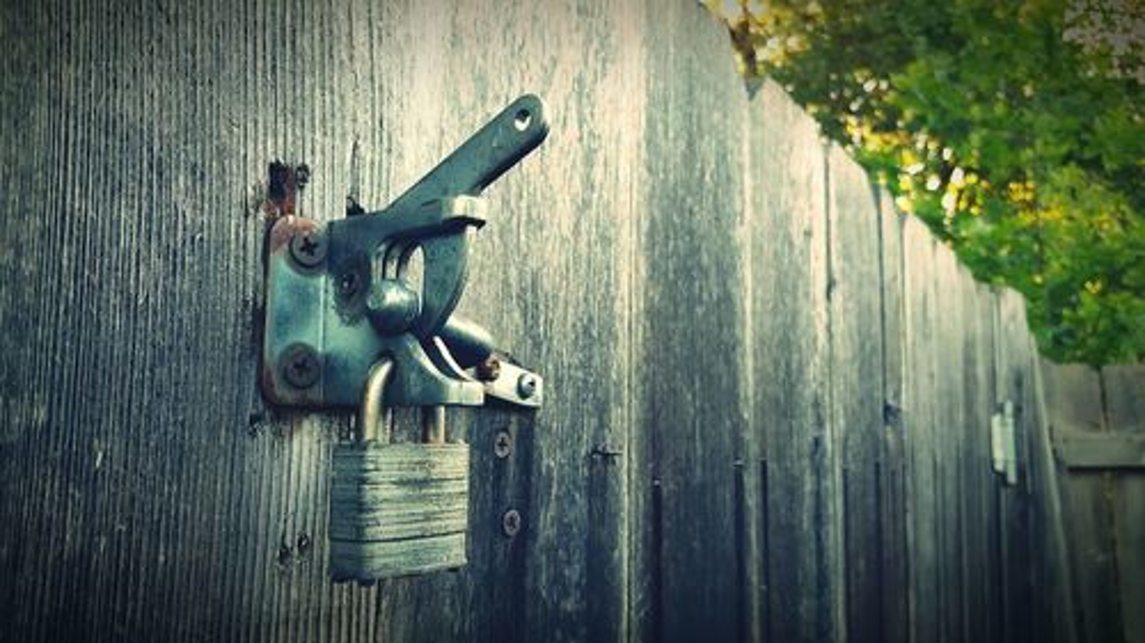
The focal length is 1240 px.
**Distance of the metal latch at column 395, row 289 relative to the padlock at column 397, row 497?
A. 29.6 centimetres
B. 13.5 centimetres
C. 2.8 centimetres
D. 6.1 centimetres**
D.

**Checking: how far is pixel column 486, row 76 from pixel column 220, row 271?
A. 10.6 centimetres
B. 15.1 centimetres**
B.

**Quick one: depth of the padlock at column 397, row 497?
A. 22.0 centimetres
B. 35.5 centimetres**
B.

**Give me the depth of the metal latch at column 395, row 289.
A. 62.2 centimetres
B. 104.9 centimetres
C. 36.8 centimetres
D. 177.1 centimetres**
C.

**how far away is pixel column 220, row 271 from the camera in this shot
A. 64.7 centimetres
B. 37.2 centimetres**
B.

